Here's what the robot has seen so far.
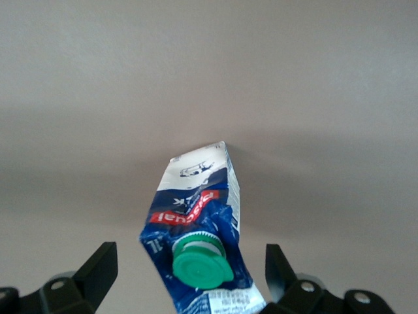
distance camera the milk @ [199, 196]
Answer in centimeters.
18.2
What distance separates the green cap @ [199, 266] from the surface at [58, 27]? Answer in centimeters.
30.9
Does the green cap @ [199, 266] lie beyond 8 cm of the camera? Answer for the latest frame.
yep
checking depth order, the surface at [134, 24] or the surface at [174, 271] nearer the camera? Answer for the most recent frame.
surface at [174, 271]
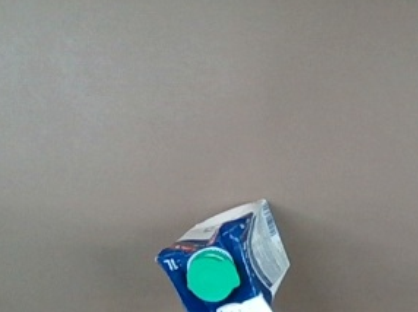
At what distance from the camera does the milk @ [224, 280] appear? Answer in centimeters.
34.6
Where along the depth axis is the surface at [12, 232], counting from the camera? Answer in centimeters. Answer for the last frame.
58.2
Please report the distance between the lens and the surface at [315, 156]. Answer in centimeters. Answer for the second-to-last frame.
32.8
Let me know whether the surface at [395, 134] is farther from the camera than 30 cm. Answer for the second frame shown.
yep
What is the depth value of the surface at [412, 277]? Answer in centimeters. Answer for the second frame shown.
51.8
